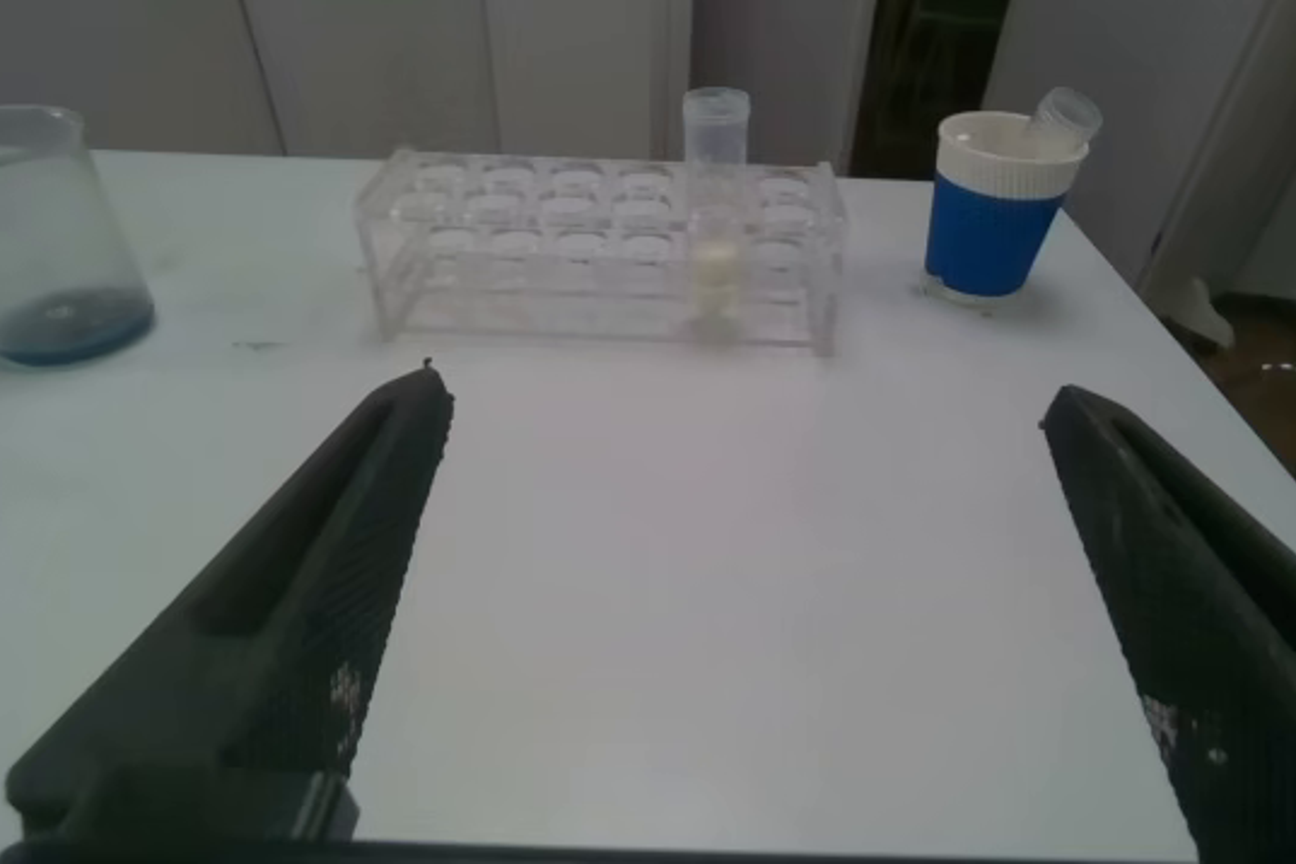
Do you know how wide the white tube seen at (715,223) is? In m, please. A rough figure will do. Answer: 0.03 m or so.
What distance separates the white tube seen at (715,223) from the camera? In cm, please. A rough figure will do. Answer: Depth: 39 cm.
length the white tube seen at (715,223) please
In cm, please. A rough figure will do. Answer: About 12 cm.
